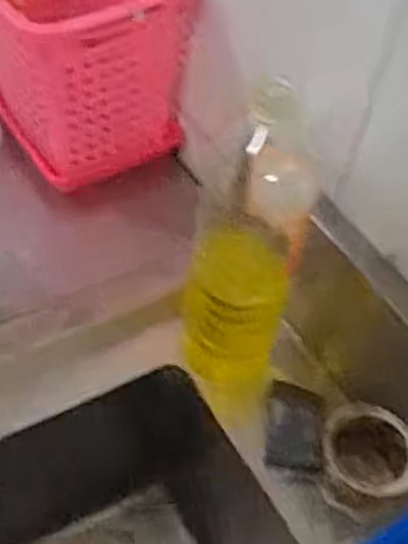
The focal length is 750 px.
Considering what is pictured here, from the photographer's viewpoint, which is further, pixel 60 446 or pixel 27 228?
pixel 27 228

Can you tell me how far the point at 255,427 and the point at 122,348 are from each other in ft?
0.47

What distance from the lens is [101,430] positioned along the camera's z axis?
0.67 m

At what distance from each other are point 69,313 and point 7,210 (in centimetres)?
18.3

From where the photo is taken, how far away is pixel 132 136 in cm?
80.4

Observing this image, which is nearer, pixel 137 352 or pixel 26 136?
pixel 137 352

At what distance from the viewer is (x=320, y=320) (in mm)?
716

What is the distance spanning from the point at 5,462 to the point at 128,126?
1.187 feet

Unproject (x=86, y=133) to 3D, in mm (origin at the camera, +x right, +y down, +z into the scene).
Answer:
(-124, -146, 775)

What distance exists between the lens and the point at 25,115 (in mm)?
777

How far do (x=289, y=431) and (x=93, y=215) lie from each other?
346 mm

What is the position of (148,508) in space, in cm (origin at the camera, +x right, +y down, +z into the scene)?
(-4.7, 19.9, 64.1)

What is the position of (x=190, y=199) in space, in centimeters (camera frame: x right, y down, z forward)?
(-1.6, -8.3, 86.0)

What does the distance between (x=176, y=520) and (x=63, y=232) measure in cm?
36.0

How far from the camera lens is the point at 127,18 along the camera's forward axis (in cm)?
64.8

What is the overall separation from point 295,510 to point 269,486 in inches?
1.12

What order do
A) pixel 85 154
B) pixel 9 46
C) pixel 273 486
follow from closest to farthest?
pixel 273 486 → pixel 9 46 → pixel 85 154

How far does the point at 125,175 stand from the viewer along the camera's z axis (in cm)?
84.4

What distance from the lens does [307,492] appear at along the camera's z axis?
0.64m

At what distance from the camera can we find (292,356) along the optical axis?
732 millimetres

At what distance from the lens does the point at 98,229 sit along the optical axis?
863mm

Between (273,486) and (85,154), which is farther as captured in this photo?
(85,154)

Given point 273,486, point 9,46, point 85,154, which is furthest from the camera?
point 85,154
